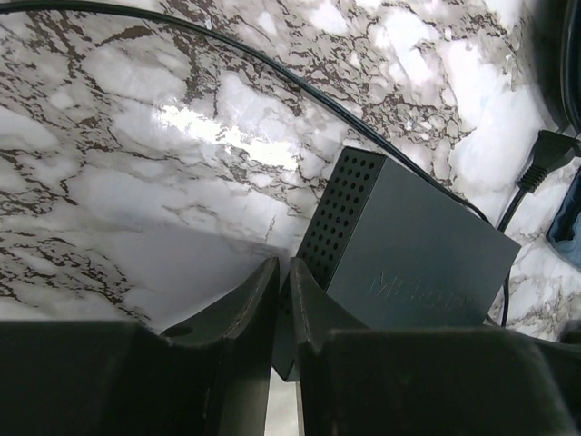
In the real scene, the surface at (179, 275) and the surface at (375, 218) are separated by 8.0 cm, point to point.
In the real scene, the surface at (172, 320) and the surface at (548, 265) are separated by 36.8 cm, point to point.
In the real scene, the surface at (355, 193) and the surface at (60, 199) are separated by 10.2 cm, point to point.
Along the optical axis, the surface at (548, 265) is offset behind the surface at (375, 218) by 20.4 cm.
